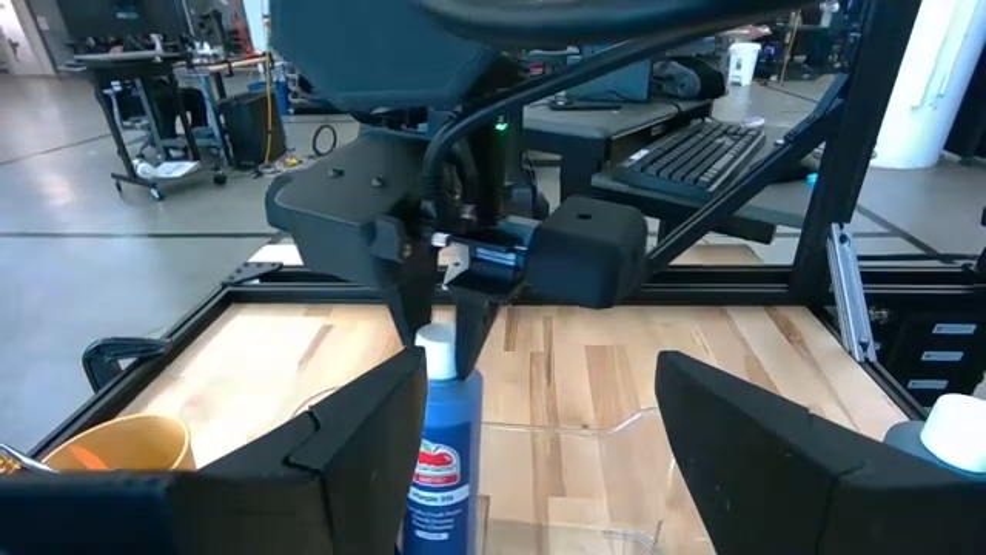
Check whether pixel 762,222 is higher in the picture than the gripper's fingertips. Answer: yes
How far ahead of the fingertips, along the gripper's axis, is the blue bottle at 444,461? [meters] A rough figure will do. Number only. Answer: 0.13
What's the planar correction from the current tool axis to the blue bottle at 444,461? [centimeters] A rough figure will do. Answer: 4 to the left / 13 down
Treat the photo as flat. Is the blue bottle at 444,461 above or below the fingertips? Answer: below
